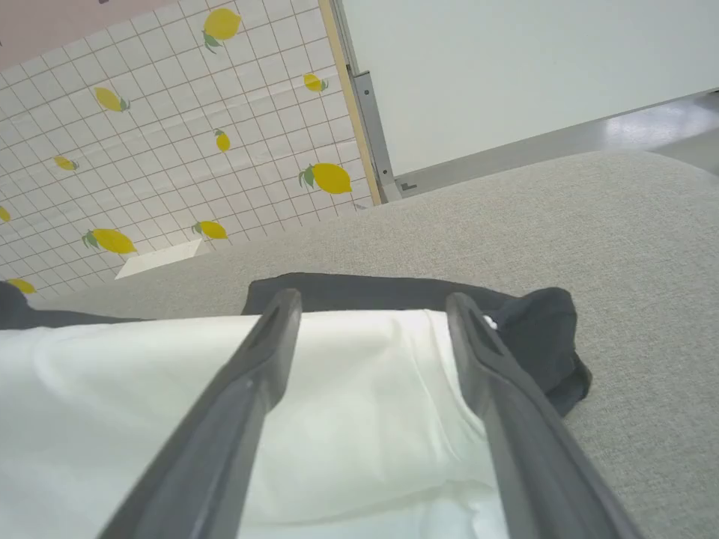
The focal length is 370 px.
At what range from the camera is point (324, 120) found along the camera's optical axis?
755 mm

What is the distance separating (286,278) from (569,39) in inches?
38.12

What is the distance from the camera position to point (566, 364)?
189mm

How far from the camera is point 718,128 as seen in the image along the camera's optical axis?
93.3 cm

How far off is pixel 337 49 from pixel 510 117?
0.522 metres

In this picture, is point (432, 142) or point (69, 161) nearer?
point (69, 161)

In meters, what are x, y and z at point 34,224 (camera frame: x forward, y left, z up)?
(0.853, 0.772, 0.106)

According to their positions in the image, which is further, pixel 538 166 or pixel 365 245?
pixel 538 166

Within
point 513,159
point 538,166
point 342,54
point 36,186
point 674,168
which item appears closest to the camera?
point 674,168

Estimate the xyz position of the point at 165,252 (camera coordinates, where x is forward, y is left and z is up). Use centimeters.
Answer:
(90.3, 47.7, 4.1)

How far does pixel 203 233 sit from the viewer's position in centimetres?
90.2

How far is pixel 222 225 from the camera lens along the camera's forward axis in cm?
89.0

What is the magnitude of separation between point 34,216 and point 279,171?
594 mm

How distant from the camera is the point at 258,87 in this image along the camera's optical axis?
70.9 centimetres

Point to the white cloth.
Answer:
(361, 373)

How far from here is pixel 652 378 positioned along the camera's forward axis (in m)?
0.183

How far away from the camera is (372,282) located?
0.279 m

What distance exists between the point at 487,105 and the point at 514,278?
83.8 cm
